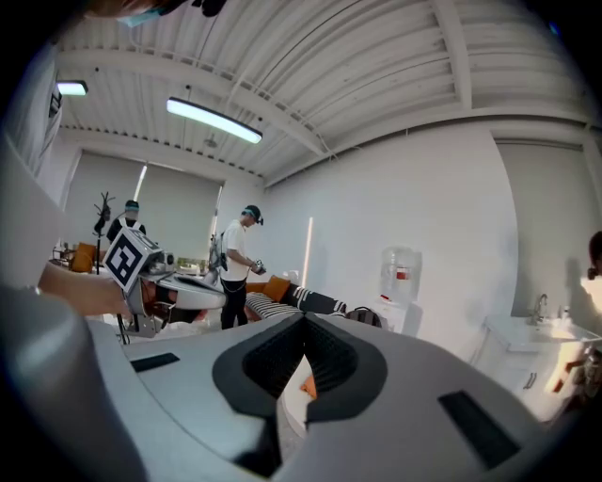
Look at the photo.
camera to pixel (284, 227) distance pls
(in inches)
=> Pixel (284, 227) sits 100.6 in from the camera.
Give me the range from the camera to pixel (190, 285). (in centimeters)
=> Pixel (190, 285) is at a depth of 16.6 cm.
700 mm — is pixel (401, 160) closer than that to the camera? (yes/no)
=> No.
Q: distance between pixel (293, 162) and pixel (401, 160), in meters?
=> The segment joining pixel (293, 162) and pixel (401, 160) has a length of 1.762 m.
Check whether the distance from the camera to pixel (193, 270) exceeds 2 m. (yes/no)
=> Yes.
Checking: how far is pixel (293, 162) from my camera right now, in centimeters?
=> The distance between the lens and pixel (293, 162) is 234.4 cm.
